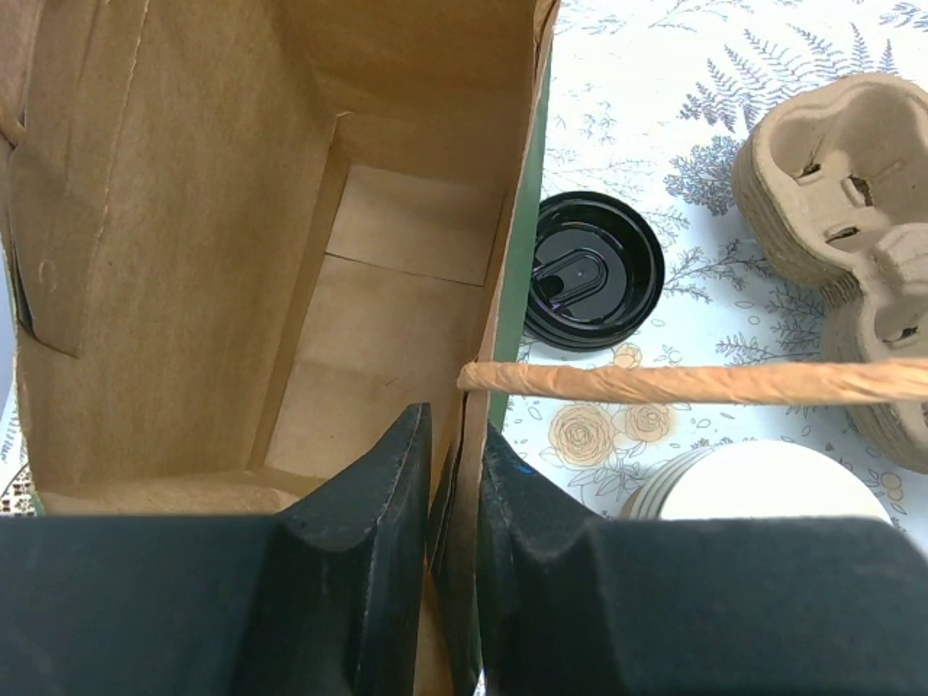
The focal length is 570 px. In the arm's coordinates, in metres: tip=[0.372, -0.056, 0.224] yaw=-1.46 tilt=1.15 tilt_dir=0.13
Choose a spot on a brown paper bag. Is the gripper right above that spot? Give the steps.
Brown paper bag: at (258, 192)
Going straight down, the gripper lands at: (466, 473)
Error right in the image ≈ -0.085 m
Error up in the image ≈ 0.107 m
Image right, in the arm's axes = (cos(yaw), sin(yaw)) = (cos(-1.46), sin(-1.46)) = (0.111, -0.994)
Image up, in the arm's axes = (-sin(yaw), cos(yaw)) = (0.994, 0.111)
Move = error right × image right + error up × image up = -0.085 × (0.111, -0.994) + 0.107 × (0.994, 0.111) = (0.097, 0.096) m
Target = tip + move = (0.372, -0.056) + (0.097, 0.096) = (0.469, 0.040) m
Distance to move = √(0.097² + 0.096²) = 0.136 m
Lined up (within 0.02 m)? 0.136 ≥ 0.02, so no
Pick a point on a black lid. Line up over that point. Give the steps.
Black lid: at (598, 271)
Going straight down, the gripper lands at: (466, 473)
Error right in the image ≈ 0.079 m
Error up in the image ≈ 0.116 m
Image right, in the arm's axes = (cos(yaw), sin(yaw)) = (cos(-1.46), sin(-1.46)) = (0.111, -0.994)
Image up, in the arm's axes = (-sin(yaw), cos(yaw)) = (0.994, 0.111)
Move = error right × image right + error up × image up = 0.079 × (0.111, -0.994) + 0.116 × (0.994, 0.111) = (0.124, -0.066) m
Target = tip + move = (0.372, -0.056) + (0.124, -0.066) = (0.496, -0.122) m
Distance to move = √(0.124² + (-0.066)²) = 0.140 m
Lined up before moving (within 0.02 m)? 0.140 ≥ 0.02, so no
